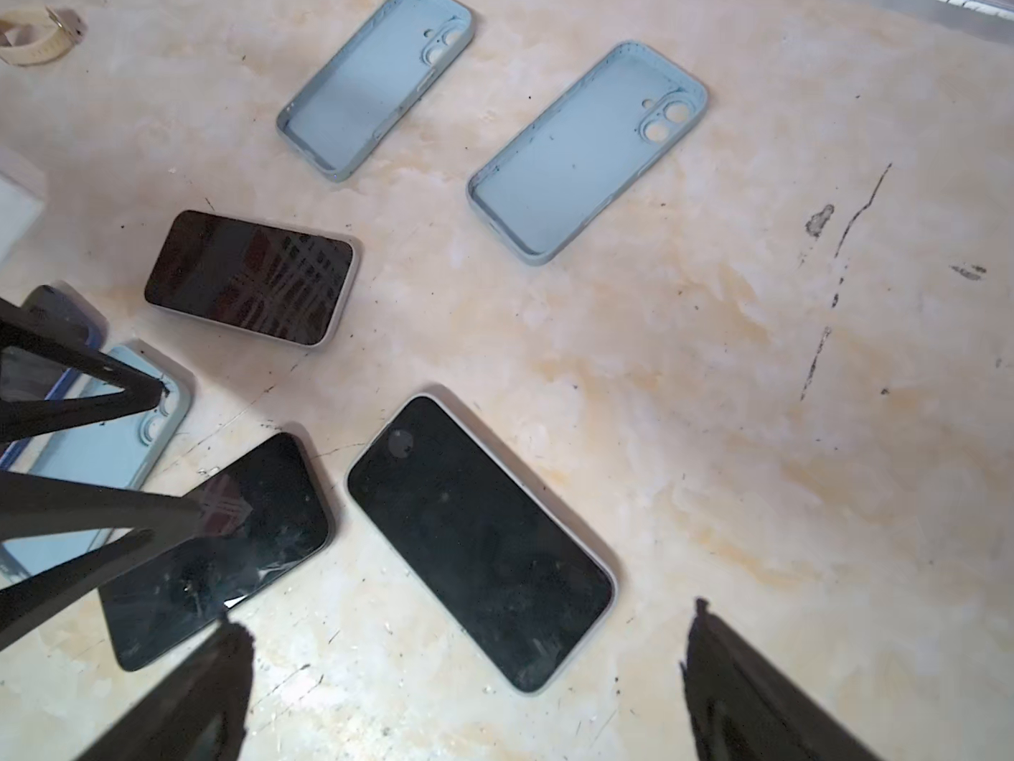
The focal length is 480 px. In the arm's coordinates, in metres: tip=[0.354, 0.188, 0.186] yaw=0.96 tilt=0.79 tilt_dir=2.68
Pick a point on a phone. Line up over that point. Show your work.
Phone: at (258, 278)
Going straight down, the gripper lands at: (510, 591)
Error right in the picture: about -0.159 m
Error up in the picture: about 0.180 m
Picture right, in the arm's axes = (cos(yaw), sin(yaw)) = (cos(0.96), sin(0.96)) = (0.574, 0.819)
Picture up, in the arm's axes = (-sin(yaw), cos(yaw)) = (-0.819, 0.574)
Move = error right * picture right + error up * picture up = -0.159 * (0.574, 0.819) + 0.180 * (-0.819, 0.574) = (-0.239, -0.027) m
Goal = tip + move = (0.354, 0.188) + (-0.239, -0.027) = (0.115, 0.161) m
Length of the move = sqrt((-0.239)^2 + (-0.027)^2) = 0.241 m
Lined up already (within 0.02 m)? 0.241 >= 0.02, so no
